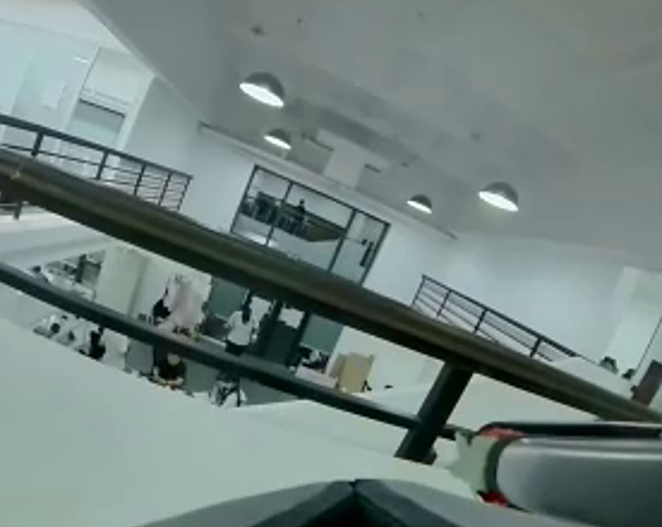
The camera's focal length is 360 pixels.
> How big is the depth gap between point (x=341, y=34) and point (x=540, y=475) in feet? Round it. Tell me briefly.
Close to 14 feet.
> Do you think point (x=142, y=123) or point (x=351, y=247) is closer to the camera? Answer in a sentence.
I'd say point (x=142, y=123).
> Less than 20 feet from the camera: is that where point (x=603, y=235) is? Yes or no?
Yes
